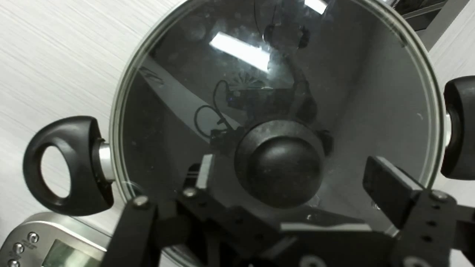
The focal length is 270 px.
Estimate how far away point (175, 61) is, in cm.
19.4
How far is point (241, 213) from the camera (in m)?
0.095
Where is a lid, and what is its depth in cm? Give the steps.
Position in the image: (291, 114)
Opposite edges: (117, 94), (442, 121)
Size in the image = sqrt((442 - 117)**2 + (121 - 94)**2) = 326 px
True size ~ 23.6 cm
Distance from the camera = focal length * true size / size in the image = 270 * 23.6 / 326 = 19.5 cm
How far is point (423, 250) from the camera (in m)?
0.078
